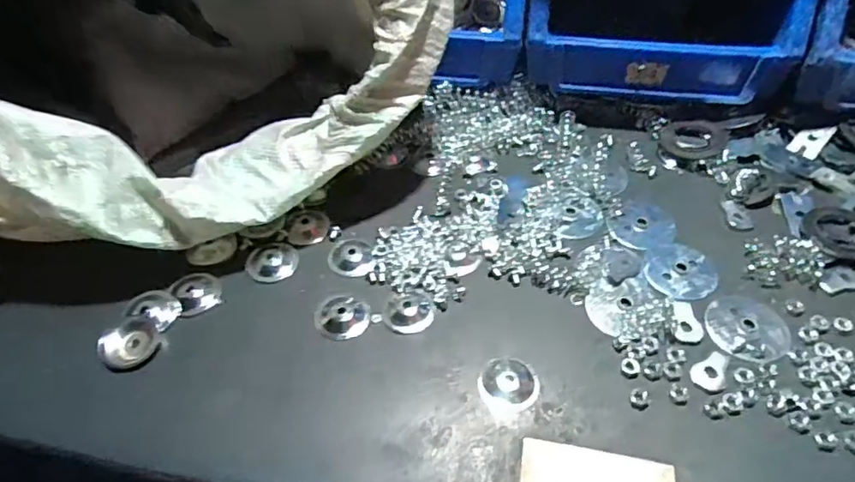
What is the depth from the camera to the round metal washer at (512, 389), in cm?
31.8
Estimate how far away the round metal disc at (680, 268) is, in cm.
36.9
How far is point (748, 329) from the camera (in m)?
0.338
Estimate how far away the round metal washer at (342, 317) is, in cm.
35.1
